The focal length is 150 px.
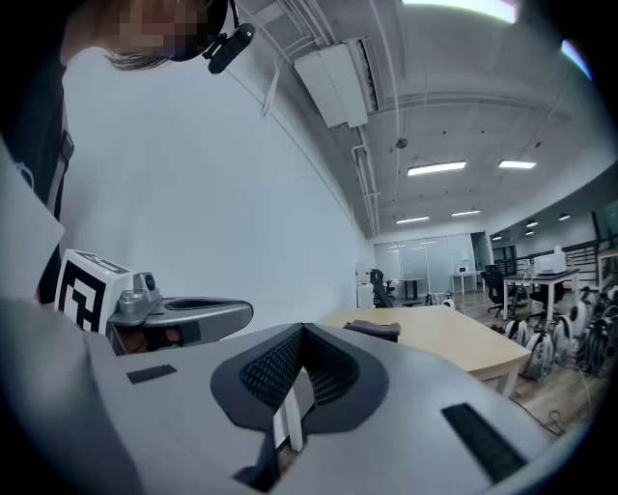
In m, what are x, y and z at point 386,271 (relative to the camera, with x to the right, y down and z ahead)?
(2.647, 0.773, 4.565)

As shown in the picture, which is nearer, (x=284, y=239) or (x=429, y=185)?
(x=284, y=239)

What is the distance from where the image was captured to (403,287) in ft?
13.741

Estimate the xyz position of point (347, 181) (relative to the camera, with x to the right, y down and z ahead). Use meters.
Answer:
(0.853, -1.484, 3.003)

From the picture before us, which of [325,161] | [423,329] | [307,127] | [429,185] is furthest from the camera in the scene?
[429,185]

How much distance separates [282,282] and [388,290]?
4.630 metres

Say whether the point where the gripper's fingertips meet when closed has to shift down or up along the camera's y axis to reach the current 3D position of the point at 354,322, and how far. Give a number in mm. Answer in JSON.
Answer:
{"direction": "down", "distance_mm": 304}

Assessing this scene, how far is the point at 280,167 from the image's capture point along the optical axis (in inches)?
33.39

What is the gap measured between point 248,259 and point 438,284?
5426 mm

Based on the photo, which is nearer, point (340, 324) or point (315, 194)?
point (340, 324)

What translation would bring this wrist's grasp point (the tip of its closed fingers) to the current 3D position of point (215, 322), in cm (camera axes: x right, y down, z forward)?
(-7.6, 1.3, 0.3)

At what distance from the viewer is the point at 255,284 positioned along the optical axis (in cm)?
58.7

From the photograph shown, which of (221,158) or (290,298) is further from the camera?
(290,298)

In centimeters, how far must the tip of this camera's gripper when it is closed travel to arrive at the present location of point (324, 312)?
118.4

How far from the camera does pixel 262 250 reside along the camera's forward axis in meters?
0.648

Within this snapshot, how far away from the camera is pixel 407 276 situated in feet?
13.736

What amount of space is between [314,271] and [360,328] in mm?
583

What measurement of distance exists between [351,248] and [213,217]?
2.319 m

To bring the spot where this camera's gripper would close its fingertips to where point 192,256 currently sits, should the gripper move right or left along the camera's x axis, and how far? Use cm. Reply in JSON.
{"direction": "left", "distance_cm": 34.4}

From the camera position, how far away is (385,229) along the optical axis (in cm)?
477.2

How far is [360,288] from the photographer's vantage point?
244.1 cm

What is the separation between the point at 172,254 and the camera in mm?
319

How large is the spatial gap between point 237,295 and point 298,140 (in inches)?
50.85

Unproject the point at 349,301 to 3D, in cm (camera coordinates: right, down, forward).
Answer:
(57.0, 74.3, 194.7)

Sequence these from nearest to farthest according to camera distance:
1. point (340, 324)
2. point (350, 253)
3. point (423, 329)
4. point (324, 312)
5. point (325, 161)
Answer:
point (423, 329)
point (340, 324)
point (324, 312)
point (325, 161)
point (350, 253)

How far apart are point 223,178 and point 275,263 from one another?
0.450 m

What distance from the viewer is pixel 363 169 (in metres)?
2.086
